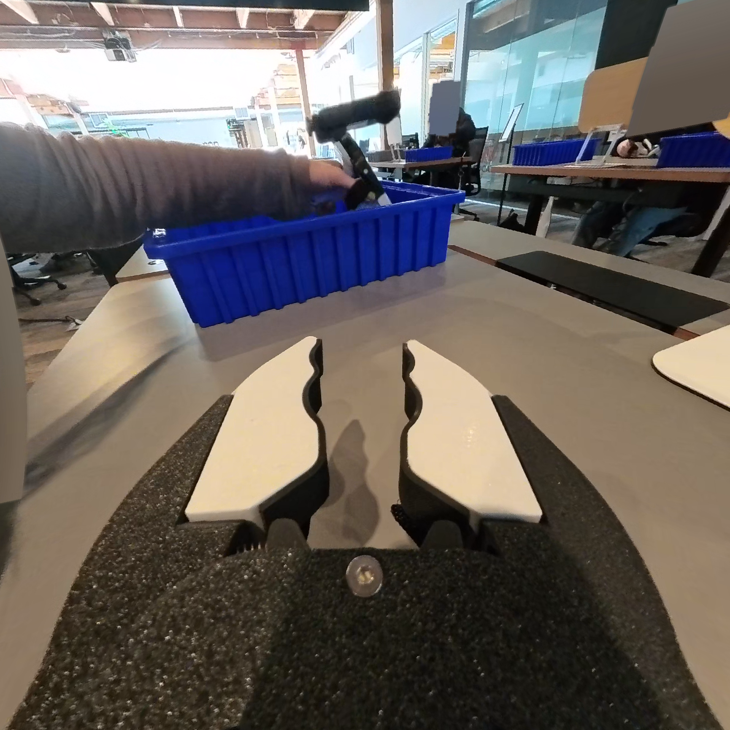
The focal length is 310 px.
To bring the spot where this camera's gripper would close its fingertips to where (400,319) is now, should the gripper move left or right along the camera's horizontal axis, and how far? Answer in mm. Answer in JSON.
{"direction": "right", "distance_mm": 42}

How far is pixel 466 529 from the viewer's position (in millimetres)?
63

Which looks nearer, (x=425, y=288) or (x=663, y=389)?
(x=663, y=389)

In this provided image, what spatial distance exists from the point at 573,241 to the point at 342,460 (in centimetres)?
221.9

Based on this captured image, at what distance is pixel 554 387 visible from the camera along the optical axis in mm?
244

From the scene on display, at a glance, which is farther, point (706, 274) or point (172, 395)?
point (706, 274)

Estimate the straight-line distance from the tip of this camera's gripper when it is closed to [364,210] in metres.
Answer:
0.302

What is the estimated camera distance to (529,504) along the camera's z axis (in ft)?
0.207

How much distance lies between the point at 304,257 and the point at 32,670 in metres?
0.372

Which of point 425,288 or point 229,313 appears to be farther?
point 425,288

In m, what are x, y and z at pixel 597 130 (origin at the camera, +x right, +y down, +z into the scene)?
(1.128, -1.137, 1.484)

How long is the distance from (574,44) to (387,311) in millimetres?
4993

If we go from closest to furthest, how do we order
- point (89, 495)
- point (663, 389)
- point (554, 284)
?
point (89, 495) < point (663, 389) < point (554, 284)

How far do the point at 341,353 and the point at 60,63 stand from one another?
771.9 cm

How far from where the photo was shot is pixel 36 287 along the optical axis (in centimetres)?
311.8

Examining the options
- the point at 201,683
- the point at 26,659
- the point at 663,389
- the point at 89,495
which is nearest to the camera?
the point at 201,683

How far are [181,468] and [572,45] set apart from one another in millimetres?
5273

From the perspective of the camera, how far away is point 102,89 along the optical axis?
489.4 cm

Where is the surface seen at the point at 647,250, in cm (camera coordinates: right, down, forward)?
(240.6, -97.7, 261.0)

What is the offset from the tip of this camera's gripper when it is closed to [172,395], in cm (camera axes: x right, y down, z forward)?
(-17.0, 3.7, 12.9)

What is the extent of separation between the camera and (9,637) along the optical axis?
0.137 m

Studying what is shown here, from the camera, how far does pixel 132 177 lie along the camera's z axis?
34.0 centimetres

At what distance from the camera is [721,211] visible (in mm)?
2400

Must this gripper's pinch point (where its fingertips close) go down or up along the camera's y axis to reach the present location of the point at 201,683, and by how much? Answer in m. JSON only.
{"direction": "down", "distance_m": 0.050}

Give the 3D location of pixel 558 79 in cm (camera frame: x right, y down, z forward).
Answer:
(222.2, -328.4, 352.0)

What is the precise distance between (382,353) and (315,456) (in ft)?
0.762

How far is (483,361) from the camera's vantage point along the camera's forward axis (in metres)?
0.280
